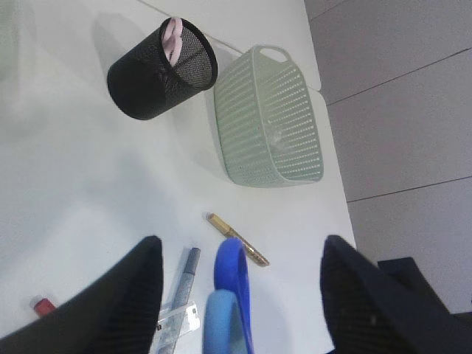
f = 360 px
- the dark pen holder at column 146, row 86 L-R distance from jaws: Left by 10 cm
- the dark pen holder depth along approach from the fingertips: 30 cm
